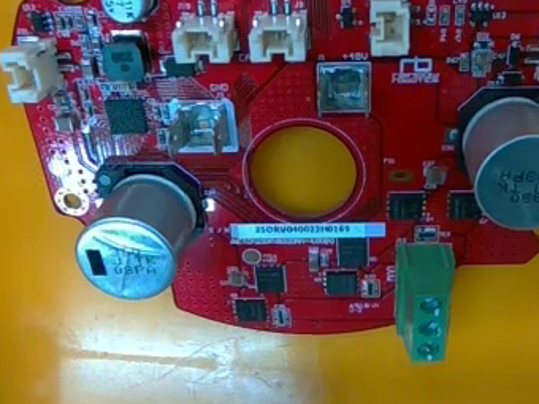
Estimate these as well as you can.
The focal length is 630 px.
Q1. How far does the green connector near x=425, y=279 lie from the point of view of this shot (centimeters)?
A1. 10.8 cm

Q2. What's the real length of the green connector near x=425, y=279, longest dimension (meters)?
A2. 0.021 m

